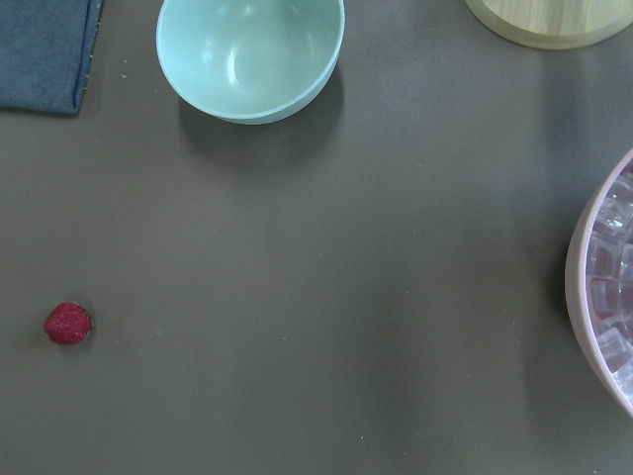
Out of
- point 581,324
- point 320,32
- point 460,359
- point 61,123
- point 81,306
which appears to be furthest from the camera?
point 61,123

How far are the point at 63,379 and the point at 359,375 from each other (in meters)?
0.235

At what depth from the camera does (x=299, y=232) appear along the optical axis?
1.150ft

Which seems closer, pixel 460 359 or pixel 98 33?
pixel 460 359

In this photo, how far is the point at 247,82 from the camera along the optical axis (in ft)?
1.188

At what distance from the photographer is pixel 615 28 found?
0.330 m

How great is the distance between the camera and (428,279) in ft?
1.089

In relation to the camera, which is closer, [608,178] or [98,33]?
[608,178]

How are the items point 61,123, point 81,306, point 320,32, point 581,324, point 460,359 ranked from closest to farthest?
point 581,324, point 460,359, point 320,32, point 81,306, point 61,123

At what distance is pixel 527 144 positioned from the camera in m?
0.334

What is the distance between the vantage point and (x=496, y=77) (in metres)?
0.343

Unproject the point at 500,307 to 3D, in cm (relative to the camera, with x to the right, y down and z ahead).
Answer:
(12.9, 5.0, 32.2)

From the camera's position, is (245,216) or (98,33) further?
(98,33)

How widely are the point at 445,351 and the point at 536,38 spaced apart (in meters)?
0.238

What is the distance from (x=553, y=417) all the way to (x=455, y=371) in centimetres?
6.9

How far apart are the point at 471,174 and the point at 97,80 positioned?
32.0 cm

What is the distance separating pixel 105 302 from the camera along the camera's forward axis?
1.202ft

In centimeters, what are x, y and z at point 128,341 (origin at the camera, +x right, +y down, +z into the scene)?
(-14.9, 8.3, 35.9)

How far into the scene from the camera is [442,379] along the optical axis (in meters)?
0.322

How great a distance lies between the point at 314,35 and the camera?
0.352 metres

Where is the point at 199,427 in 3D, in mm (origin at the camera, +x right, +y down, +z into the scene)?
(-89, 144, 343)

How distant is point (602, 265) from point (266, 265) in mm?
229

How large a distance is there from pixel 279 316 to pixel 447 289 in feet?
0.411
